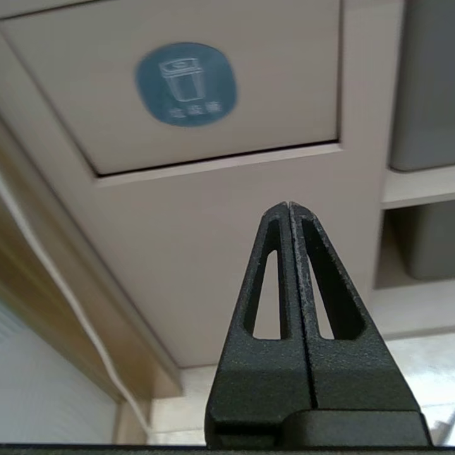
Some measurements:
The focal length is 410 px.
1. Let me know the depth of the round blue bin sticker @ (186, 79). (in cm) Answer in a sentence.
From where the picture was taken, the round blue bin sticker @ (186, 79) is about 40.2 centimetres away.
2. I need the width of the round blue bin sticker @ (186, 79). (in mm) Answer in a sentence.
The physical width of the round blue bin sticker @ (186, 79) comes out to 96 millimetres.
